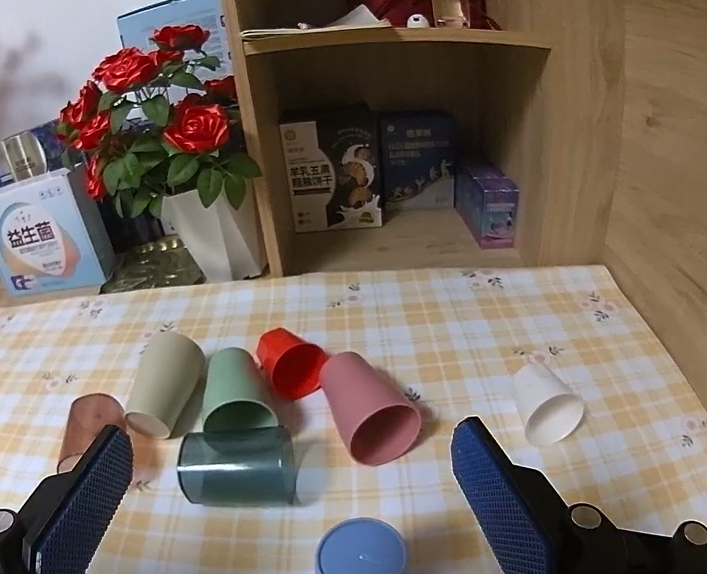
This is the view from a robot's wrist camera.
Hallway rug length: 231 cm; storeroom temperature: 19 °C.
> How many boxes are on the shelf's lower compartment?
There are three boxes in the lower compartment.
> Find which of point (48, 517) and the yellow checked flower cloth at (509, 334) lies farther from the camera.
yellow checked flower cloth at (509, 334)
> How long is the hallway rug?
The hallway rug is 231 cm long.
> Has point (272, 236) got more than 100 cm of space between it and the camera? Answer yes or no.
no
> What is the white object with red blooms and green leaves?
It is a white pot of red roses, which look artificial.
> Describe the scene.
Several cups in different colors lie on a table covered with a checked, floral cloth, with two dark gripper fingers at the lower edges. Behind them are a wooden shelf holding boxes and a pot of red flowers.
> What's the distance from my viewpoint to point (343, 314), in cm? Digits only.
59.5
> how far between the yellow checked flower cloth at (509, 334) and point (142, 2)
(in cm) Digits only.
94.1
